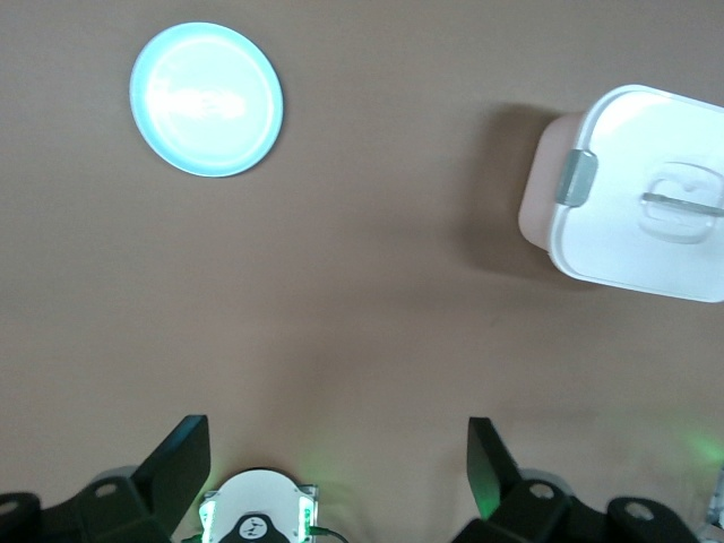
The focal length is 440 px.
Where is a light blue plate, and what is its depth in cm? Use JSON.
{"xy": [207, 104], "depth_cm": 56.4}
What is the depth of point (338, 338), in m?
0.692
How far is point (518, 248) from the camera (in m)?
0.700
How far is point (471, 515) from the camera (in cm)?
83.9
